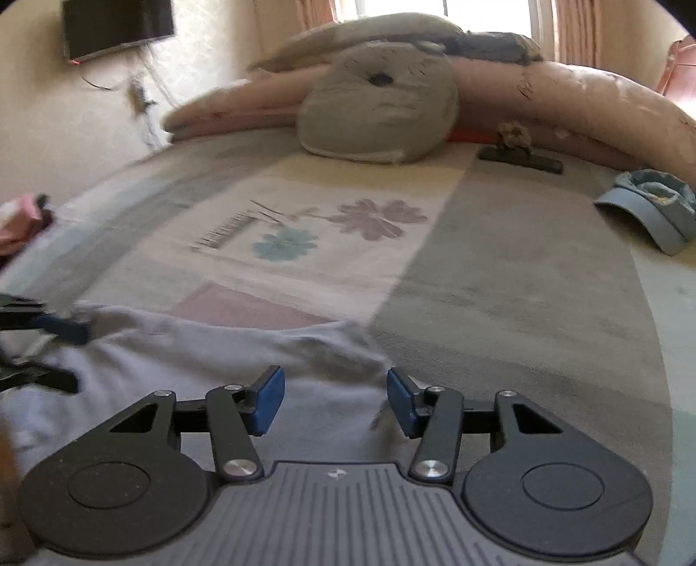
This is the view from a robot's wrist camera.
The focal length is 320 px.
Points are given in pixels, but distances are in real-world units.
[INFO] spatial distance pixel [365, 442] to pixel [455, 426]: 88 mm
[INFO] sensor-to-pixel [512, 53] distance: 478 mm
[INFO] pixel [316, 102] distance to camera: 569 mm
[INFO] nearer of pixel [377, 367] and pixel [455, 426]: Pixel [455, 426]
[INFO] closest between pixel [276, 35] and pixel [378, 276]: Pixel [378, 276]
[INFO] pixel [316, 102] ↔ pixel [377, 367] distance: 590 mm
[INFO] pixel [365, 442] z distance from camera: 151 mm
